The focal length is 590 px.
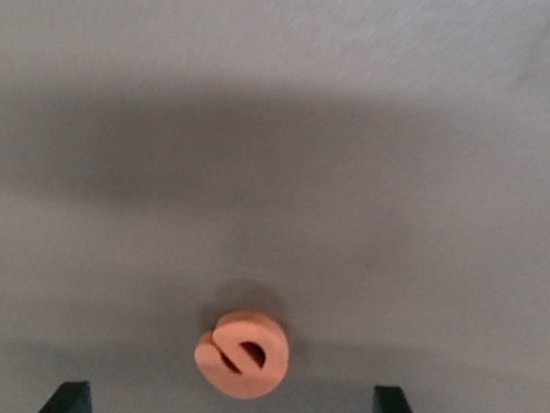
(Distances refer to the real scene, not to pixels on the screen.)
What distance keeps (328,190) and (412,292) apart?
0.128 feet

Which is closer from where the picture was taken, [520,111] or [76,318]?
[520,111]

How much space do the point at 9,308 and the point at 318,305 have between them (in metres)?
0.096

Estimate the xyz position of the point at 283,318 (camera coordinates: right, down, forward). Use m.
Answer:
(0.003, 0.034, 0.178)

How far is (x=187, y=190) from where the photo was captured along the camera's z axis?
16.9 centimetres

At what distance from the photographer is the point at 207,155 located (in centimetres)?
16.6

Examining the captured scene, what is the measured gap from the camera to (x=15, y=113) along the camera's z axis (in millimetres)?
167

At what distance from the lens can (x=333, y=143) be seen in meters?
0.162

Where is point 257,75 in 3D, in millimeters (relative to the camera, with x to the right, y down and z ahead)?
(-5, -36, 159)

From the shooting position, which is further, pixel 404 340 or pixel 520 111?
pixel 404 340

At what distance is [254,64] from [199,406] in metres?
0.108

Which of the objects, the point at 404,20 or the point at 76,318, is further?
the point at 76,318

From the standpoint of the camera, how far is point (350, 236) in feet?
0.554

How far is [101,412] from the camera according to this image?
192 mm

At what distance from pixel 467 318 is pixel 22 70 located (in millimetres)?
146

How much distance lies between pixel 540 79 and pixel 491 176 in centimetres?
2.8

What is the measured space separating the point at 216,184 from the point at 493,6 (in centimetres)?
8.8

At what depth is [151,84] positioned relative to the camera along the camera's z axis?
162 millimetres

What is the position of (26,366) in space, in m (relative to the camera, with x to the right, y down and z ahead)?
(-0.080, 0.052, 0.189)

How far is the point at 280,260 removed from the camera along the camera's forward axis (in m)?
0.173

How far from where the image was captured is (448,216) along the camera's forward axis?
0.541 feet
